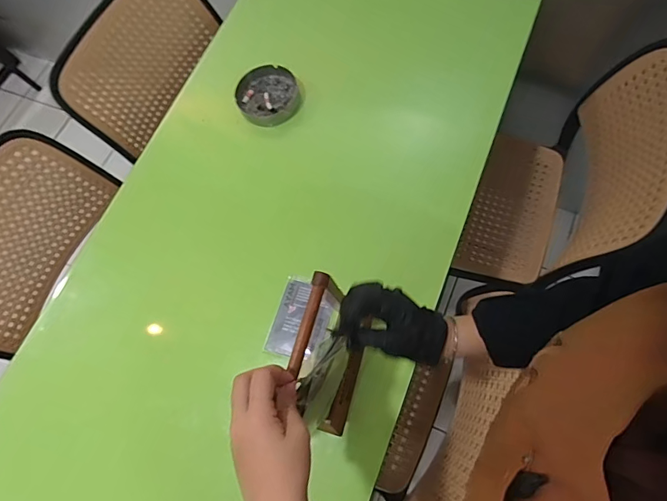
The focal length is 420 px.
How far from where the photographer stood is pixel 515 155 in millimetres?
1021

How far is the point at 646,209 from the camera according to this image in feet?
2.041

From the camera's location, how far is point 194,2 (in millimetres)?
978

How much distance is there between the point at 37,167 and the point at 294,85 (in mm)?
539

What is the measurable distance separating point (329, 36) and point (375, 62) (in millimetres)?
141

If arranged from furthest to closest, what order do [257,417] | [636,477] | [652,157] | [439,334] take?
[652,157]
[439,334]
[257,417]
[636,477]

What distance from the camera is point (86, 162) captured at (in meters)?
0.926

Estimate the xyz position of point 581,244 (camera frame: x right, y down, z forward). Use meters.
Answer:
(0.432, -0.009, 0.709)

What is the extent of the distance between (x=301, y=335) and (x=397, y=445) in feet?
1.862

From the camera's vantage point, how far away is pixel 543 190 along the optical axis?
1.020 metres

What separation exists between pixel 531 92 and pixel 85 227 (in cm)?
119.5

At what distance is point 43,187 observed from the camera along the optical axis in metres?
0.902

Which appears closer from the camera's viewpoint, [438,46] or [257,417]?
[257,417]

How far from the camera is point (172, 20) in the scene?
0.985 meters

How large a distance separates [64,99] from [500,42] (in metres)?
0.958

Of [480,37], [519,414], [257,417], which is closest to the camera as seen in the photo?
[519,414]

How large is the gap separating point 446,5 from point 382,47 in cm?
20.6

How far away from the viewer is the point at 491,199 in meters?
1.029

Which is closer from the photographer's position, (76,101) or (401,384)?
(401,384)

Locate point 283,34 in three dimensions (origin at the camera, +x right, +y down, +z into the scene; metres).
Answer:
(-0.124, -0.549, 1.086)

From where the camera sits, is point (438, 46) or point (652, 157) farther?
point (438, 46)

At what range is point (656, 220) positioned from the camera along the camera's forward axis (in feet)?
1.928

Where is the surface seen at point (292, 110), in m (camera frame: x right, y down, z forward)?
(-0.072, -0.252, 0.769)
